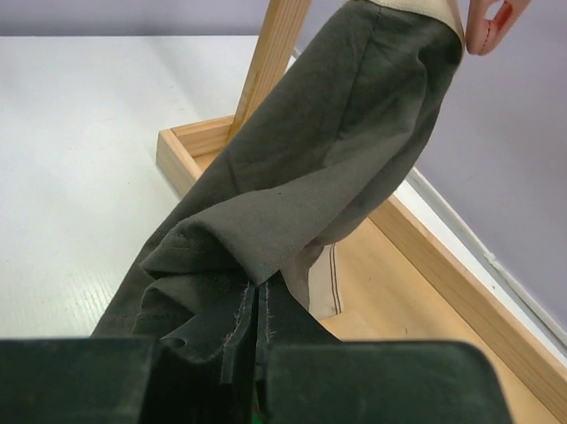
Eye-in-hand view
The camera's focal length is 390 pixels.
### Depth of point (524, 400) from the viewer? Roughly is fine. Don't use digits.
Forty-four centimetres

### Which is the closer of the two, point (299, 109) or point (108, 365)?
Point (108, 365)

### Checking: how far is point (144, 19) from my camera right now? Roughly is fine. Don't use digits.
Sixty-nine centimetres

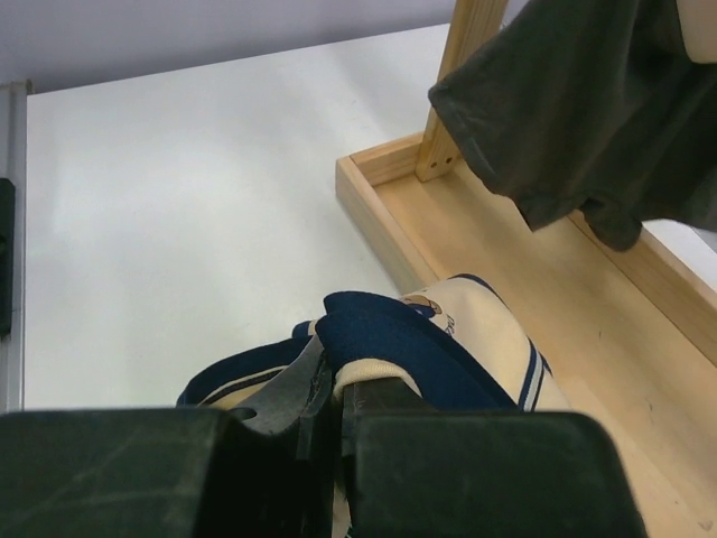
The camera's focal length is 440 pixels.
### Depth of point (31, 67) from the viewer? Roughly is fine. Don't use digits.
Fifty-eight centimetres

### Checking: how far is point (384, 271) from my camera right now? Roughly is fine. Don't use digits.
Forty-five centimetres

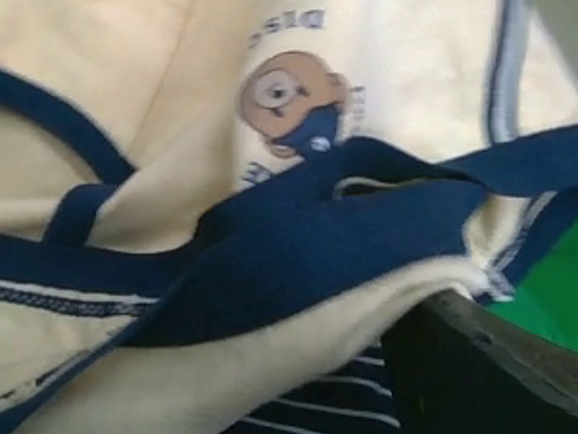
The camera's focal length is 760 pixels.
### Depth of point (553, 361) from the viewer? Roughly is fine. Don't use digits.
Ten centimetres

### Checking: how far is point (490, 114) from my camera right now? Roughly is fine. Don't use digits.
Fifteen centimetres

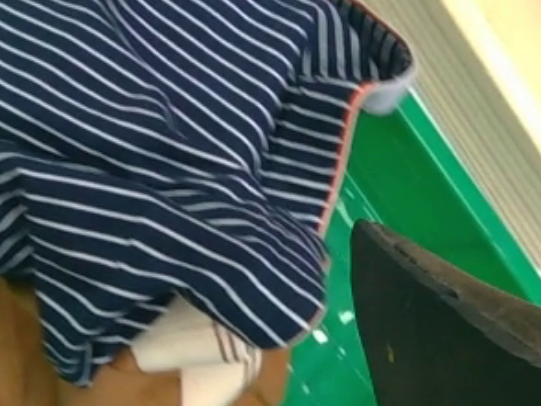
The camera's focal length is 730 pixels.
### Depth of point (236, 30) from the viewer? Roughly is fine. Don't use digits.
Twenty-six centimetres

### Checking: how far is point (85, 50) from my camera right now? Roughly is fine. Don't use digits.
Twenty-four centimetres

